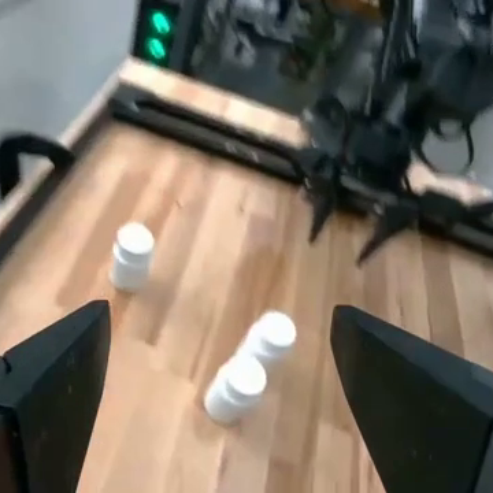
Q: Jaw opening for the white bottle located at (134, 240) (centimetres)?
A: approximately 3.8 cm
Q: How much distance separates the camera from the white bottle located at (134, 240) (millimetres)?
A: approximately 448 mm
